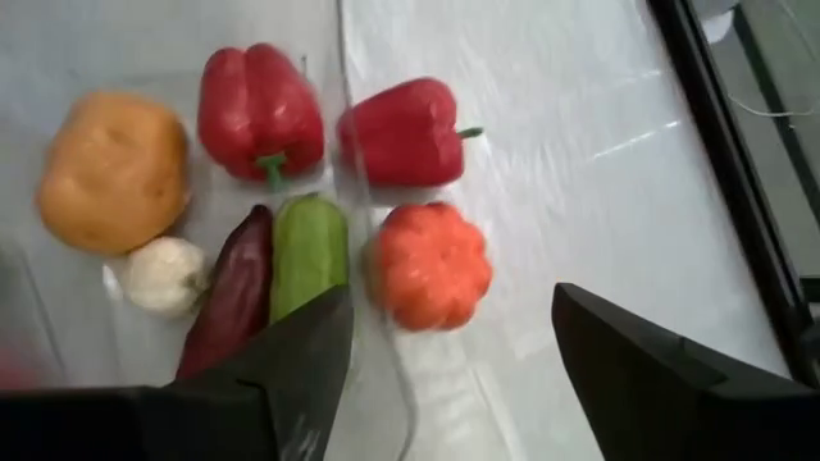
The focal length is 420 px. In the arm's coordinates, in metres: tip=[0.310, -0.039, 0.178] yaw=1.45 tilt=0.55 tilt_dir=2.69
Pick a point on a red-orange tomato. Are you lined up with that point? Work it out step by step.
Red-orange tomato: at (429, 266)
Going straight down, the gripper lands at: (384, 303)
Offset right in the picture ~ 0.022 m
Offset up in the picture ~ 0.020 m
Picture right, in the arm's axes = (cos(yaw), sin(yaw)) = (cos(1.45), sin(1.45)) = (0.121, 0.993)
Picture up, in the arm's axes = (-sin(yaw), cos(yaw)) = (-0.993, 0.121)
Move = offset right * picture right + offset up * picture up = 0.022 * (0.121, 0.993) + 0.020 * (-0.993, 0.121) = (-0.017, 0.024) m
Goal = tip + move = (0.310, -0.039) + (-0.017, 0.024) = (0.293, -0.015) m
Distance to move = sqrt((-0.017)**2 + 0.024**2) = 0.029 m
Lined up (within 0.02 m)? 0.029 >= 0.02, so no
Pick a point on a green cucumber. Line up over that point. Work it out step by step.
Green cucumber: at (308, 250)
Going straight down, the gripper lands at: (384, 303)
Offset right in the picture ~ -0.045 m
Offset up in the picture ~ 0.030 m
Picture right, in the arm's axes = (cos(yaw), sin(yaw)) = (cos(1.45), sin(1.45)) = (0.121, 0.993)
Picture up, in the arm's axes = (-sin(yaw), cos(yaw)) = (-0.993, 0.121)
Move = offset right * picture right + offset up * picture up = -0.045 * (0.121, 0.993) + 0.030 * (-0.993, 0.121) = (-0.035, -0.041) m
Goal = tip + move = (0.310, -0.039) + (-0.035, -0.041) = (0.275, -0.080) m
Distance to move = sqrt((-0.035)**2 + (-0.041)**2) = 0.054 m
Lined up before moving (within 0.02 m)? 0.054 >= 0.02, so no
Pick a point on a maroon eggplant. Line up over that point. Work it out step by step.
Maroon eggplant: at (231, 297)
Going straight down, the gripper lands at: (384, 303)
Offset right in the picture ~ -0.086 m
Offset up in the picture ~ 0.003 m
Picture right, in the arm's axes = (cos(yaw), sin(yaw)) = (cos(1.45), sin(1.45)) = (0.121, 0.993)
Picture up, in the arm's axes = (-sin(yaw), cos(yaw)) = (-0.993, 0.121)
Move = offset right * picture right + offset up * picture up = -0.086 * (0.121, 0.993) + 0.003 * (-0.993, 0.121) = (-0.013, -0.085) m
Goal = tip + move = (0.310, -0.039) + (-0.013, -0.085) = (0.297, -0.124) m
Distance to move = sqrt((-0.013)**2 + (-0.085)**2) = 0.086 m
Lined up before moving (within 0.02 m)? 0.086 >= 0.02, so no
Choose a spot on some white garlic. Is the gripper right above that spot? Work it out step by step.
White garlic: at (162, 274)
Going straight down, the gripper lands at: (384, 303)
Offset right in the picture ~ -0.122 m
Offset up in the picture ~ 0.014 m
Picture right, in the arm's axes = (cos(yaw), sin(yaw)) = (cos(1.45), sin(1.45)) = (0.121, 0.993)
Picture up, in the arm's axes = (-sin(yaw), cos(yaw)) = (-0.993, 0.121)
Move = offset right * picture right + offset up * picture up = -0.122 * (0.121, 0.993) + 0.014 * (-0.993, 0.121) = (-0.029, -0.119) m
Goal = tip + move = (0.310, -0.039) + (-0.029, -0.119) = (0.281, -0.158) m
Distance to move = sqrt((-0.029)**2 + (-0.119)**2) = 0.122 m
Lined up (within 0.02 m)? 0.122 >= 0.02, so no
